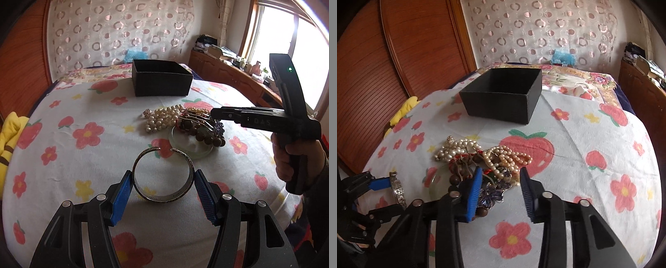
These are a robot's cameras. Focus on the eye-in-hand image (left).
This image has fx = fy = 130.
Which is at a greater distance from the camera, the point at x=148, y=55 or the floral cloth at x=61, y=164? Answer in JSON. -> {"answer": "point at x=148, y=55"}
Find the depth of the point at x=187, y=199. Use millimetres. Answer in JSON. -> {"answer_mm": 130}
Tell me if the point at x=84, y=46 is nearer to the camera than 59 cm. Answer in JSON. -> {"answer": false}
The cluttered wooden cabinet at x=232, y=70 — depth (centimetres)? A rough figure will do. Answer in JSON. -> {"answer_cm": 123}
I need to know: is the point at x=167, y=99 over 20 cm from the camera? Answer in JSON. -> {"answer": true}
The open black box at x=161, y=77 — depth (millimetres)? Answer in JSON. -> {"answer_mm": 236}
